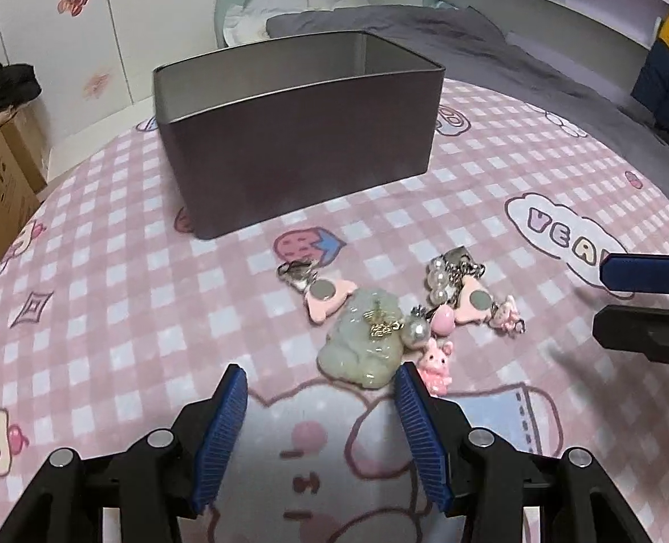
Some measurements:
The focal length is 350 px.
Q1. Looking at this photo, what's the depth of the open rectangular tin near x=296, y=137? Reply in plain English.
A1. The depth of the open rectangular tin near x=296, y=137 is 5.8 inches.

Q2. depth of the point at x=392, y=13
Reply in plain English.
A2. The point at x=392, y=13 lies at roughly 41.5 inches from the camera.

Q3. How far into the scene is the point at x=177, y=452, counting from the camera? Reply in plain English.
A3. The camera is separated from the point at x=177, y=452 by 2.8 inches.

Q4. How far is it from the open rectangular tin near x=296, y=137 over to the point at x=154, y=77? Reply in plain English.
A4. As the crow flies, the open rectangular tin near x=296, y=137 to the point at x=154, y=77 is 3.8 inches.

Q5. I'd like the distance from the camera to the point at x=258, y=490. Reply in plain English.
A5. Measured from the camera, the point at x=258, y=490 is 3.8 inches away.

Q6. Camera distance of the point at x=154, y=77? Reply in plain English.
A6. The depth of the point at x=154, y=77 is 6.1 inches.

